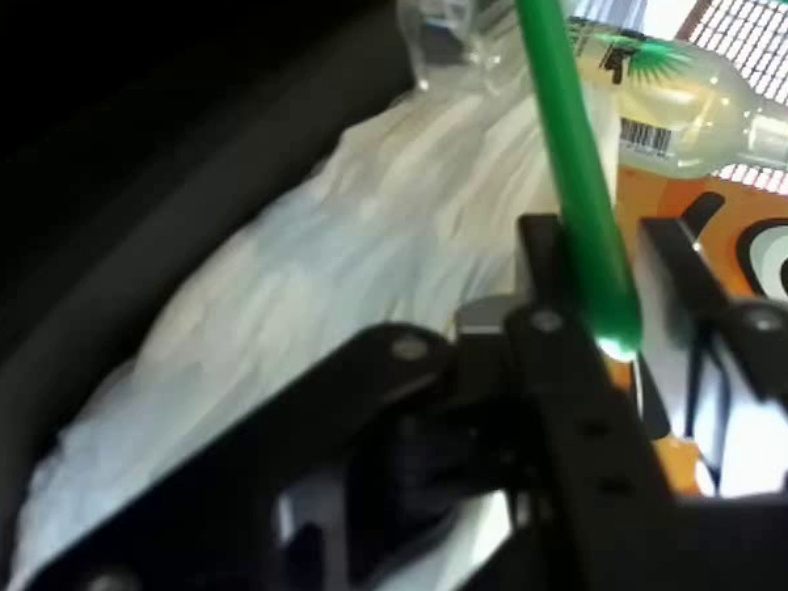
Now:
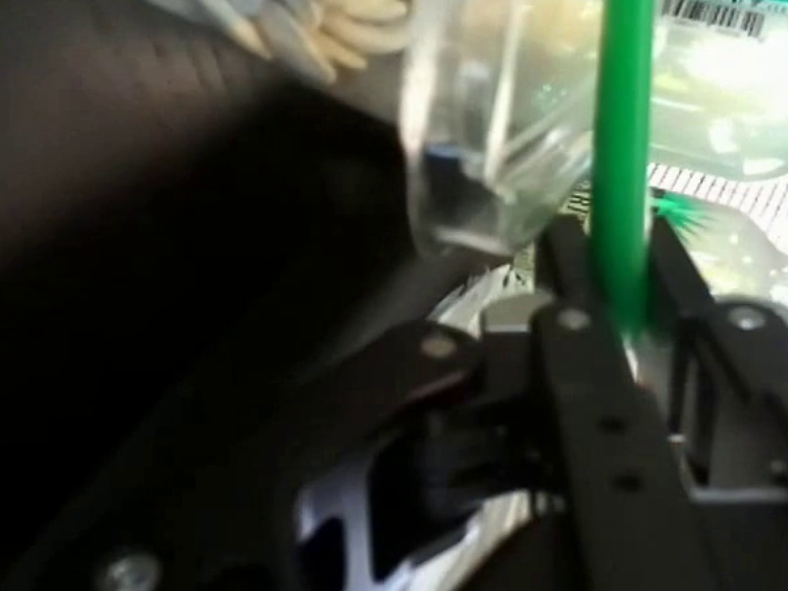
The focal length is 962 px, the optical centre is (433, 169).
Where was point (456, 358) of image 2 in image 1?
on the gripper
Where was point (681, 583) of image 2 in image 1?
on the gripper
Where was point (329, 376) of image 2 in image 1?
on the gripper
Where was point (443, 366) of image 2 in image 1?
on the gripper
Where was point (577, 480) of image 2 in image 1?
on the gripper
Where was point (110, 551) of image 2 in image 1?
on the gripper
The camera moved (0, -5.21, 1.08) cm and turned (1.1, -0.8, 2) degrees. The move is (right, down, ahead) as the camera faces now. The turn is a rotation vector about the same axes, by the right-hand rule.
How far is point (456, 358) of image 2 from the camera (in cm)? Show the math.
In image 1: it moves with the camera, so can't triangulate
Depth ≈ 11.8 cm
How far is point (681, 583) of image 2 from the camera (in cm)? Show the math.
In image 1: it moves with the camera, so can't triangulate
Depth ≈ 7.4 cm
